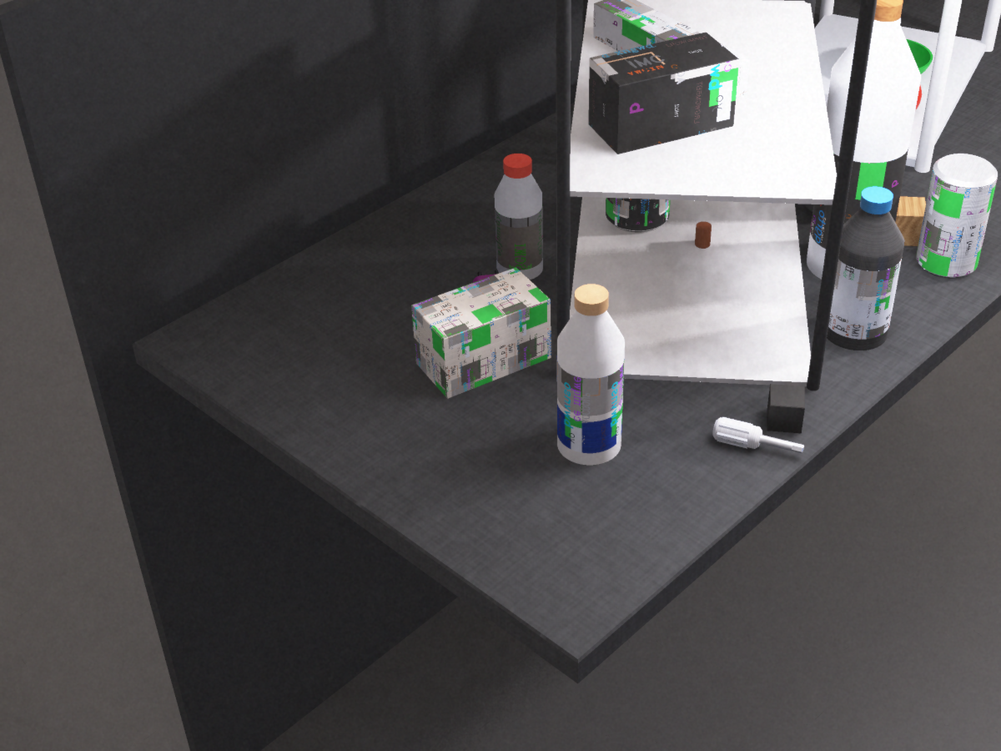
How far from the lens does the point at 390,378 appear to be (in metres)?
1.442

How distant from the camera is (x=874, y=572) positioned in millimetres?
2400

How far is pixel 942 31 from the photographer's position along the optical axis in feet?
5.276

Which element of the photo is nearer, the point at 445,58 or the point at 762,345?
the point at 762,345

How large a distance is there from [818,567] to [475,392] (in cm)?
118.2

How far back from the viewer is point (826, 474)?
2588mm

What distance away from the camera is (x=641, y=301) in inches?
59.94

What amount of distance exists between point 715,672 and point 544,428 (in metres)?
1.008

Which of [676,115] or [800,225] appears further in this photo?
[800,225]

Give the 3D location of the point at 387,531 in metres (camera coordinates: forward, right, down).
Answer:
(1.285, -0.103, 0.142)

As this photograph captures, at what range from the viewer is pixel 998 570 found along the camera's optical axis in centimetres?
239.5

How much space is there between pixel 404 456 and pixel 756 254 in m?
0.492

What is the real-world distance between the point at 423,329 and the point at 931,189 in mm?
566

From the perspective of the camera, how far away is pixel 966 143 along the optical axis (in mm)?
1770

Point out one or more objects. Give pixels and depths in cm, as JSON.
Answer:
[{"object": "box", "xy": [662, 92], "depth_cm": 132.4}]

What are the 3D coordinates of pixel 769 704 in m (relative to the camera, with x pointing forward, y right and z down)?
(2.193, 0.416, 0.509)

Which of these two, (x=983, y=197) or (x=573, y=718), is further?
(x=573, y=718)

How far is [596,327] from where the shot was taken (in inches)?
49.20
